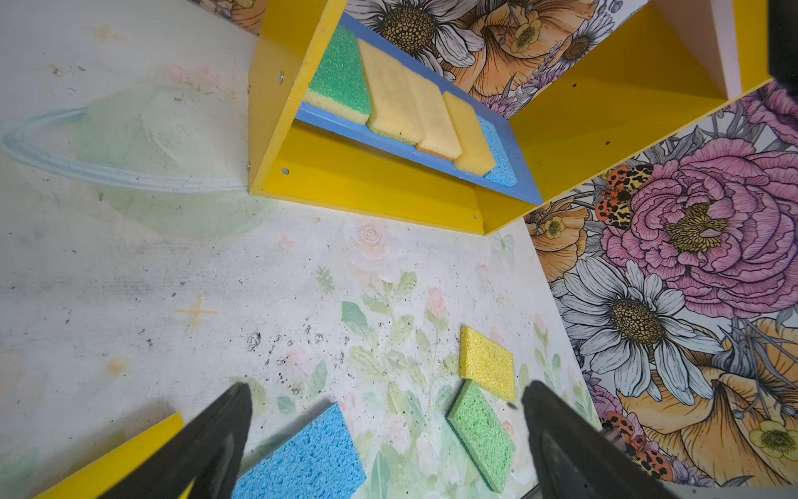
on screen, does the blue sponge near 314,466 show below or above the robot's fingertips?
below
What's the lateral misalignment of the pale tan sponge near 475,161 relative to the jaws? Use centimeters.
right 12.4 cm
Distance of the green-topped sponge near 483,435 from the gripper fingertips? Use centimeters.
about 38.9 cm
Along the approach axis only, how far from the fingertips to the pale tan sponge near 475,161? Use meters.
about 0.328 m
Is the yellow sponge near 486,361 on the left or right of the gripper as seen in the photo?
right
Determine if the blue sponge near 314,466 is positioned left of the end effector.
yes
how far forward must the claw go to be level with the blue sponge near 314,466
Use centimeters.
about 8.6 cm
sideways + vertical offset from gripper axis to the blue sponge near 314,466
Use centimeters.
left 6.8 cm and down 20.9 cm
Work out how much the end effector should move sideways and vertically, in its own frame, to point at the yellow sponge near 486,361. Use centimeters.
right 16.5 cm and down 28.6 cm
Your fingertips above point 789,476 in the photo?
yes
